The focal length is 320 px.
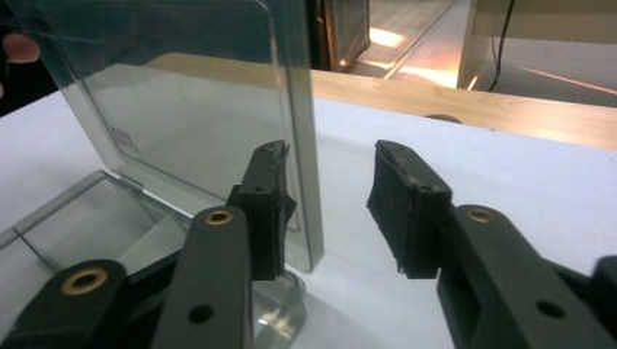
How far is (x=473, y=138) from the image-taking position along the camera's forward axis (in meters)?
0.271

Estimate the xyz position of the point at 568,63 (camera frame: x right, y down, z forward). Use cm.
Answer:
(137.0, -58.5, 165.3)

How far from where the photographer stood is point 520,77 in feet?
5.303

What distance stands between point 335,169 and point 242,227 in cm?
20.3

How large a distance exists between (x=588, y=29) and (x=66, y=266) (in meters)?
1.508

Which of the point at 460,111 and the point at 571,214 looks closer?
the point at 571,214

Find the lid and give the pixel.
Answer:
(181, 95)

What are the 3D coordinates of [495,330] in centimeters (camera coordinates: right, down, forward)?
(3.1, 2.6, 5.2)

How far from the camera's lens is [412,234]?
7.9 cm

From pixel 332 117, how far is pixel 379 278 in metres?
0.185

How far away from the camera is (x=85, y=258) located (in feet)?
0.677

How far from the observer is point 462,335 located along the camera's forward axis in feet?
0.212

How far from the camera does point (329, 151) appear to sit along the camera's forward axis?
287 millimetres

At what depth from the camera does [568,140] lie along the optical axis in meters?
0.279

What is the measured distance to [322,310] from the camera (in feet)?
0.594

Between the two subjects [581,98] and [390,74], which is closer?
[581,98]

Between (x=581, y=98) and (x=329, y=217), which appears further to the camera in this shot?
(x=581, y=98)

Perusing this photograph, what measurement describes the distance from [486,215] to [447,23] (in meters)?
2.650
